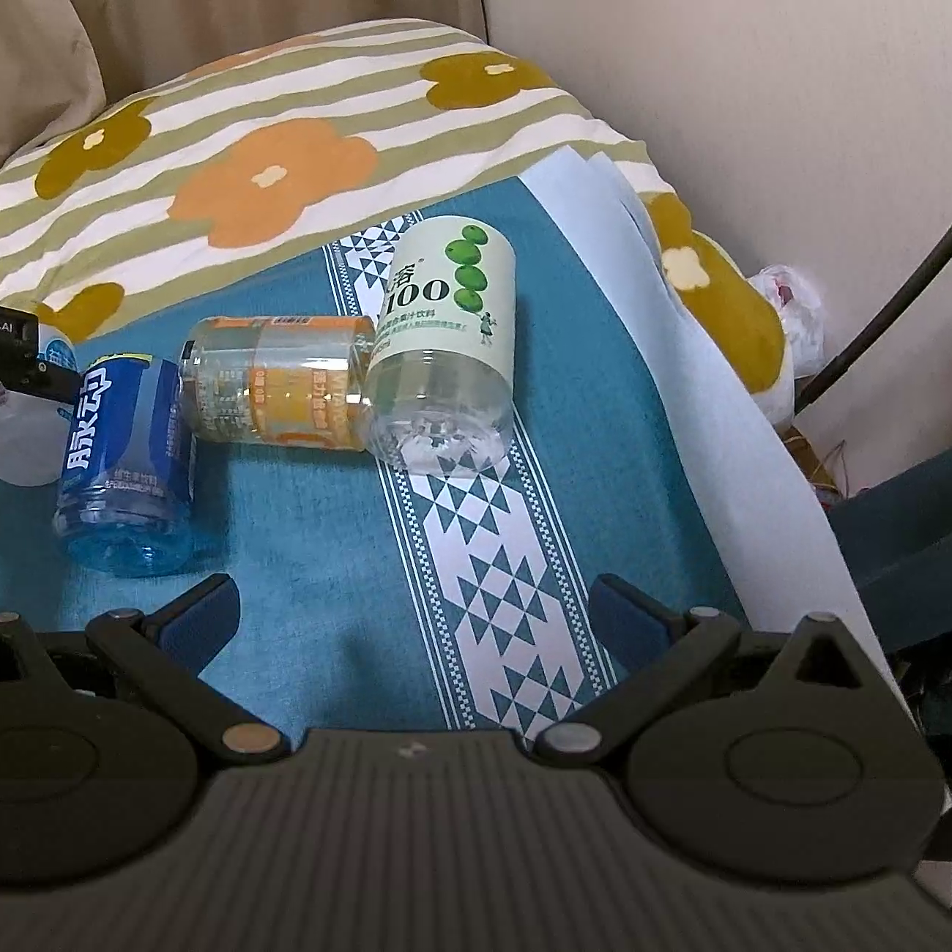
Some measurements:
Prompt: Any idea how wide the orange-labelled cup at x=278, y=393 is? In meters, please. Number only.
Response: 0.053

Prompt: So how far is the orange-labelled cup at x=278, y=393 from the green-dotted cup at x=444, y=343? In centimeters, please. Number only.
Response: 6.7

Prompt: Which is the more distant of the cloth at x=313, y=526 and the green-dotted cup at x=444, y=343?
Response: cloth

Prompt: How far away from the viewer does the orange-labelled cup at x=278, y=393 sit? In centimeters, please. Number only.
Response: 20.7

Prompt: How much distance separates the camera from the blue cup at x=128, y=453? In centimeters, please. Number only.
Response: 19.6

